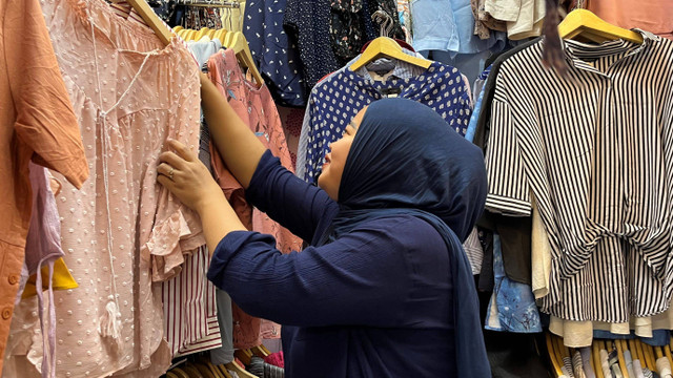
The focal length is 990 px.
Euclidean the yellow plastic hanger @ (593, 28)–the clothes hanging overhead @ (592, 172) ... 0.36 metres
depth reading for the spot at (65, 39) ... 1.70 metres
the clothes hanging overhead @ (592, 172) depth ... 2.36 metres
